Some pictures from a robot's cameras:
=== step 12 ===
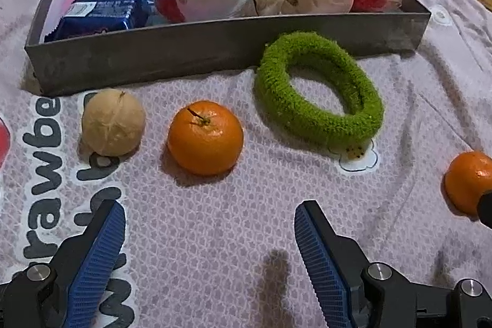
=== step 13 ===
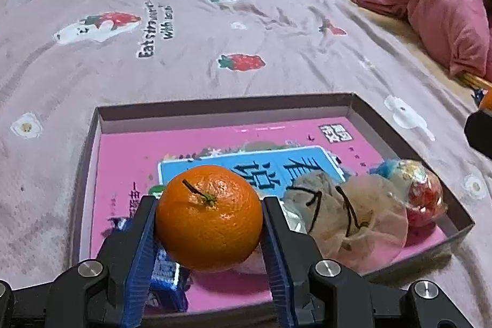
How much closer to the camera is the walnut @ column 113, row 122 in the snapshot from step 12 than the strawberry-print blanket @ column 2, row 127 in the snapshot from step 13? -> 154 millimetres
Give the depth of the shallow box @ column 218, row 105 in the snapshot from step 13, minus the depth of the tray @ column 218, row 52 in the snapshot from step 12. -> 155 millimetres
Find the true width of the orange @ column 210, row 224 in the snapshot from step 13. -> about 35 millimetres
